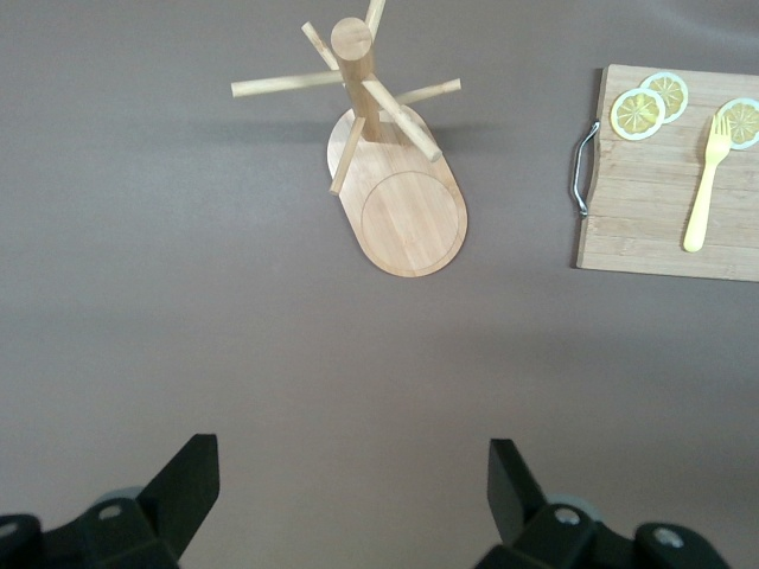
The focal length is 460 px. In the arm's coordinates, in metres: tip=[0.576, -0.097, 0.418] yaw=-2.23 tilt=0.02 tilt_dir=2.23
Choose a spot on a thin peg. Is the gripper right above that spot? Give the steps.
Thin peg: pixel (349, 151)
Going straight down, the gripper lands at: (377, 302)
Gap right in the picture ~ -0.018 m
Gap up in the picture ~ 0.159 m
Picture right, in the arm's axes = (cos(yaw), sin(yaw)) = (cos(-2.23), sin(-2.23)) = (-0.612, -0.790)
Picture up, in the arm's axes = (-sin(yaw), cos(yaw)) = (0.790, -0.612)
Move = gap right * picture right + gap up * picture up = -0.018 * (-0.612, -0.790) + 0.159 * (0.790, -0.612) = (0.137, -0.083) m
Goal = tip + move = (0.576, -0.097) + (0.137, -0.083) = (0.713, -0.180) m
Length of the move = sqrt(0.137**2 + (-0.083)**2) = 0.160 m
Lined up (within 0.02 m)? 0.160 >= 0.02, so no
